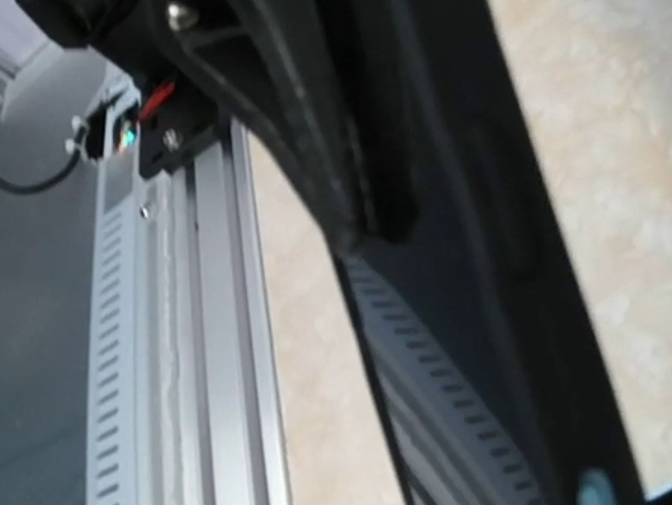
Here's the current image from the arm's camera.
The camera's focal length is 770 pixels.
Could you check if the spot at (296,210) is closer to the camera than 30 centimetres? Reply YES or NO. NO
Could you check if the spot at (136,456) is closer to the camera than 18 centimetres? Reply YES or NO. NO
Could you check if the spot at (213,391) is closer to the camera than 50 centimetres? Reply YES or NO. YES
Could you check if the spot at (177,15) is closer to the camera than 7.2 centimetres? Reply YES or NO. NO
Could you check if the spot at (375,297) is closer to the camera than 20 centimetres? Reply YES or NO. YES
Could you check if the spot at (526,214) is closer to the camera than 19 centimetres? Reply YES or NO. YES
